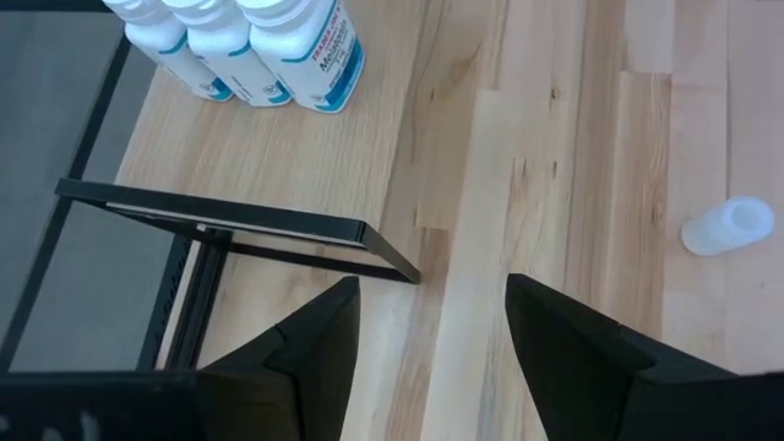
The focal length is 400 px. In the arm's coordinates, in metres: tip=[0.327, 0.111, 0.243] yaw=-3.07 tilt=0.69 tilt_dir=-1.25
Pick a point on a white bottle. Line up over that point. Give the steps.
White bottle: at (306, 44)
Spot straight below the gripper: (467, 335)
Gap right in the picture ≈ -0.064 m
Gap up in the picture ≈ 0.131 m
Picture right, in the arm's axes = (cos(yaw), sin(yaw)) = (cos(-3.07), sin(-3.07)) = (-0.997, -0.072)
Picture up, in the arm's axes = (-sin(yaw), cos(yaw)) = (0.072, -0.997)
Move = gap right · picture right + gap up · picture up = -0.064 · (-0.997, -0.072) + 0.131 · (0.072, -0.997) = (0.073, -0.126) m
New position = tip + move = (0.327, 0.111) + (0.073, -0.126) = (0.400, -0.015) m
Length of the move = √(0.073² + (-0.126)²) = 0.146 m
Lined up already (within 0.02 m)? 0.146 ≥ 0.02, so no
